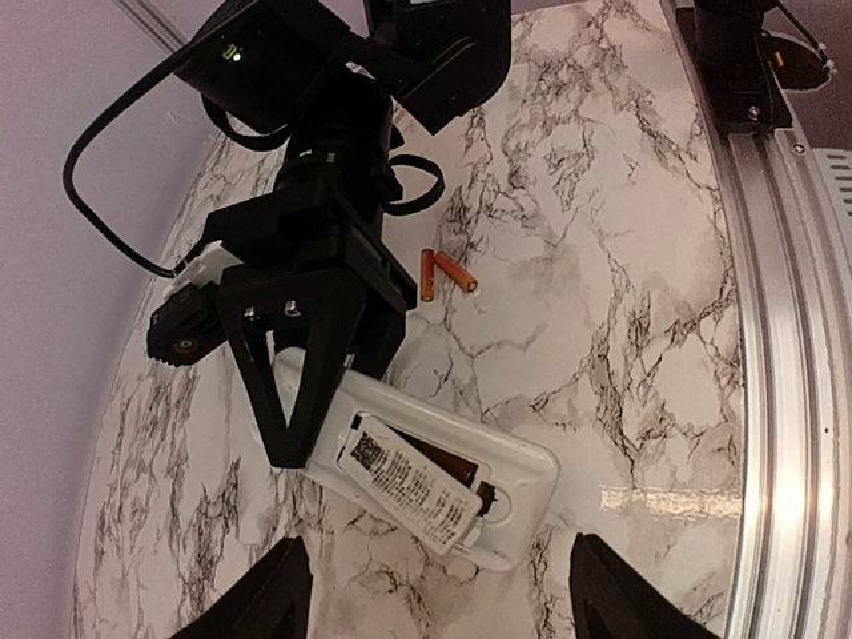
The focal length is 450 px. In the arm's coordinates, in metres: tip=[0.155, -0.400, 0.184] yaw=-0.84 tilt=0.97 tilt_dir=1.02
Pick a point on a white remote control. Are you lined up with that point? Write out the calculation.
White remote control: at (526, 463)
Going straight down, the gripper lands at: (505, 555)
Gap right in the image ≈ 0.010 m
Gap up in the image ≈ 0.031 m
Image right, in the arm's axes = (cos(yaw), sin(yaw)) = (cos(-0.84), sin(-0.84)) = (0.667, -0.745)
Image up, in the arm's axes = (-sin(yaw), cos(yaw)) = (0.745, 0.667)
Move = gap right × image right + gap up × image up = 0.010 × (0.667, -0.745) + 0.031 × (0.745, 0.667) = (0.030, 0.013) m
Goal = tip + move = (0.155, -0.400) + (0.030, 0.013) = (0.185, -0.387) m
Length of the move = √(0.030² + 0.013²) = 0.033 m
Lined up (within 0.02 m)? 0.033 ≥ 0.02, so no
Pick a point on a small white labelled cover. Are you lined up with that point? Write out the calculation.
Small white labelled cover: at (405, 486)
Going straight down, the gripper lands at: (505, 555)
Gap right in the image ≈ -0.031 m
Gap up in the image ≈ 0.025 m
Image right, in the arm's axes = (cos(yaw), sin(yaw)) = (cos(-0.84), sin(-0.84)) = (0.667, -0.745)
Image up, in the arm's axes = (-sin(yaw), cos(yaw)) = (0.745, 0.667)
Move = gap right × image right + gap up × image up = -0.031 × (0.667, -0.745) + 0.025 × (0.745, 0.667) = (-0.002, 0.040) m
Goal = tip + move = (0.155, -0.400) + (-0.002, 0.040) = (0.153, -0.360) m
Length of the move = √((-0.002)² + 0.040²) = 0.040 m
Lined up (within 0.02 m)? 0.040 ≥ 0.02, so no
